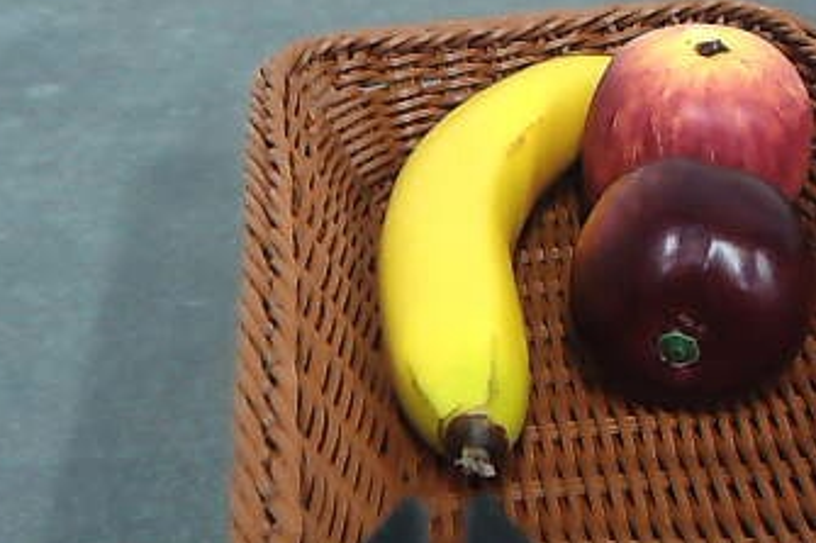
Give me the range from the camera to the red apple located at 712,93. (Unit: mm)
317 mm
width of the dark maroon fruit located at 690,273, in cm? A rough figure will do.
6 cm
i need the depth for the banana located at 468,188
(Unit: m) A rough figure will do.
0.32 m
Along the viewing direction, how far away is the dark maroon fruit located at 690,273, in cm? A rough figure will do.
27 cm
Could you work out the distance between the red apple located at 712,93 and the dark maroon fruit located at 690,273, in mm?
72 mm
